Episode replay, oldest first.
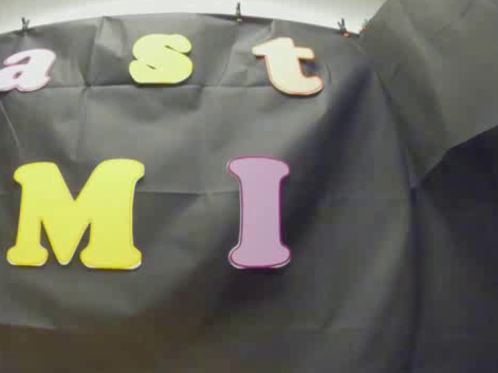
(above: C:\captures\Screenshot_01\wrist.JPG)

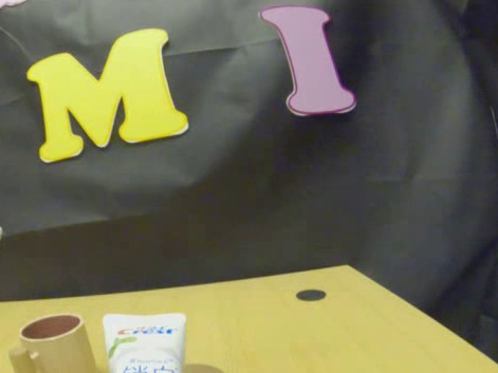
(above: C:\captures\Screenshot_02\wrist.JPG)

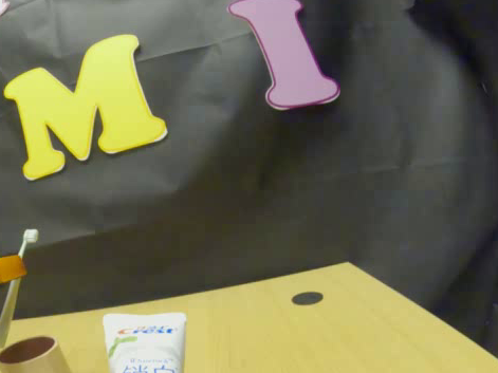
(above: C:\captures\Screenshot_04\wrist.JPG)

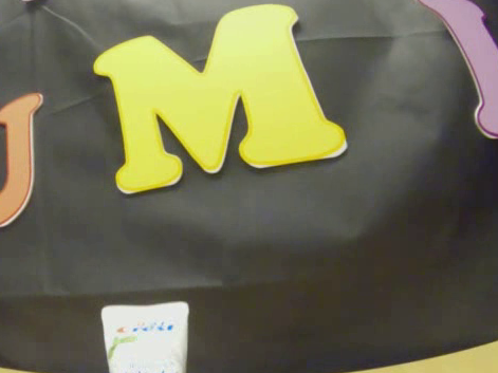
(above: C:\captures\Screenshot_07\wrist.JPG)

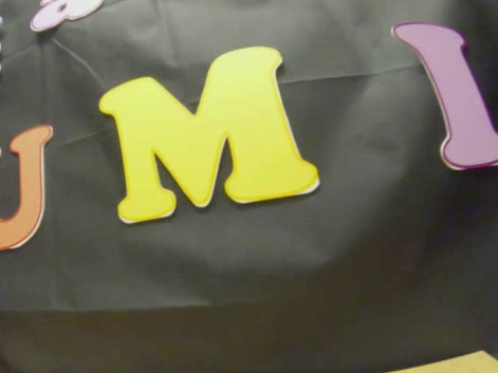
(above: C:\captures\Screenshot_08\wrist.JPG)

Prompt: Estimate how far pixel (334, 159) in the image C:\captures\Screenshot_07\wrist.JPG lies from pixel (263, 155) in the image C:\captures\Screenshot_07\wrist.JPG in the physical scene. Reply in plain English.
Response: The actual distance between pixel (263, 155) in the image C:\captures\Screenshot_07\wrist.JPG and pixel (334, 159) in the image C:\captures\Screenshot_07\wrist.JPG is close to 99 mm.

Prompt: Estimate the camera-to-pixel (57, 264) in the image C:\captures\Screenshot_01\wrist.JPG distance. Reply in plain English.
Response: Pixel (57, 264) in the image C:\captures\Screenshot_01\wrist.JPG lies at roughly 680 mm from the camera.

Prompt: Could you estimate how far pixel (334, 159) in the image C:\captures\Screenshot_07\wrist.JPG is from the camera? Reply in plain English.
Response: Relative to the camera, pixel (334, 159) in the image C:\captures\Screenshot_07\wrist.JPG sits at a depth of 454 mm.

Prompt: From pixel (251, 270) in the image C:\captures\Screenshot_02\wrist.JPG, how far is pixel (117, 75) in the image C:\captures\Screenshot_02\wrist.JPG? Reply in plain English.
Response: distance from pixel (251, 270) in the image C:\captures\Screenshot_02\wrist.JPG to pixel (117, 75) in the image C:\captures\Screenshot_02\wrist.JPG is roughly 574 mm

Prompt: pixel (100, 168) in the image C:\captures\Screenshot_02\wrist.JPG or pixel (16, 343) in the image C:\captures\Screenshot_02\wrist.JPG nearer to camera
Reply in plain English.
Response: Between pixel (100, 168) in the image C:\captures\Screenshot_02\wrist.JPG and pixel (16, 343) in the image C:\captures\Screenshot_02\wrist.JPG, the one closer to the camera is pixel (16, 343) in the image C:\captures\Screenshot_02\wrist.JPG.

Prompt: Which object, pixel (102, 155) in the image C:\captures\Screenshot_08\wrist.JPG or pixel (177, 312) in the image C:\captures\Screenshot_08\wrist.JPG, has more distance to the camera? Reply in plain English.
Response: Checking pixel (102, 155) in the image C:\captures\Screenshot_08\wrist.JPG against pixel (177, 312) in the image C:\captures\Screenshot_08\wrist.JPG, the farther from the camera turns out to be pixel (102, 155) in the image C:\captures\Screenshot_08\wrist.JPG.

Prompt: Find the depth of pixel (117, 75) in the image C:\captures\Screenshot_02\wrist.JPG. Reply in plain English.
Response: Relative to the camera, pixel (117, 75) in the image C:\captures\Screenshot_02\wrist.JPG sits at a depth of 698 mm.

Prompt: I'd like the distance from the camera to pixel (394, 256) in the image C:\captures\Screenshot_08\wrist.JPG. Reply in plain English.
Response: Pixel (394, 256) in the image C:\captures\Screenshot_08\wrist.JPG appears at a camera distance of 476 mm.

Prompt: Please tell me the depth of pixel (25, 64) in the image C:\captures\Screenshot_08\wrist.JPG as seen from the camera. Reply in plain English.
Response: The estimated depth of pixel (25, 64) in the image C:\captures\Screenshot_08\wrist.JPG from the camera is 724 mm.

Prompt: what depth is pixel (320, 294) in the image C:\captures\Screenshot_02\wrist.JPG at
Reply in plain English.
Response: The distance from the camera to pixel (320, 294) in the image C:\captures\Screenshot_02\wrist.JPG is 541 mm.

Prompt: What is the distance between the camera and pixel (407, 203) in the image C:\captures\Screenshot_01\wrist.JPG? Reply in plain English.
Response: Pixel (407, 203) in the image C:\captures\Screenshot_01\wrist.JPG lies at roughly 866 mm from the camera.

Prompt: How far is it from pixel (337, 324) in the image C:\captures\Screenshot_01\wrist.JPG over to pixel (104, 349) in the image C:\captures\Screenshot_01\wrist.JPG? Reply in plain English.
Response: The direct distance between pixel (337, 324) in the image C:\captures\Screenshot_01\wrist.JPG and pixel (104, 349) in the image C:\captures\Screenshot_01\wrist.JPG works out to 551 mm.

